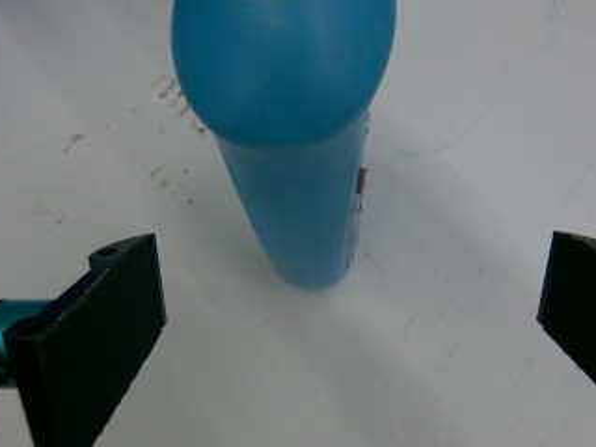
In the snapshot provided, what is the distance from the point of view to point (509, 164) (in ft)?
0.815

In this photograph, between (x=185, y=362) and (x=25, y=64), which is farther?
(x=25, y=64)

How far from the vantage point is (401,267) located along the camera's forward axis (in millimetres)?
231

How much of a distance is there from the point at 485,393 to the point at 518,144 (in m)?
0.152

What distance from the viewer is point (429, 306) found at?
22.2cm

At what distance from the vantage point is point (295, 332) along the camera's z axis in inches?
8.71

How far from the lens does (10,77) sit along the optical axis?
29.9 cm

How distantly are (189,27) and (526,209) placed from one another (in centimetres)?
22.3

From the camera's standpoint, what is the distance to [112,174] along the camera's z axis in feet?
0.862

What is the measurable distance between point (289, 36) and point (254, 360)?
17.8 centimetres

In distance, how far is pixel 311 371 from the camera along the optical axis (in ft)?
0.701

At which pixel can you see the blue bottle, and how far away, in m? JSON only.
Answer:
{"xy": [285, 140], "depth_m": 0.087}

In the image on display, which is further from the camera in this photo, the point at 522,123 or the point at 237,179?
the point at 522,123

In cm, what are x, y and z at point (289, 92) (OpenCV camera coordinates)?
(-0.2, -2.6, 8.2)

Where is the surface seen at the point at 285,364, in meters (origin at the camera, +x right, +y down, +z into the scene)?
(-0.006, 0.075, 0.216)

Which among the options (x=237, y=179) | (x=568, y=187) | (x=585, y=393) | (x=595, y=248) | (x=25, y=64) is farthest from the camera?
(x=25, y=64)

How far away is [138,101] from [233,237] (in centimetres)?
12.5

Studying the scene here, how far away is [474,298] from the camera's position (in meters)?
0.222
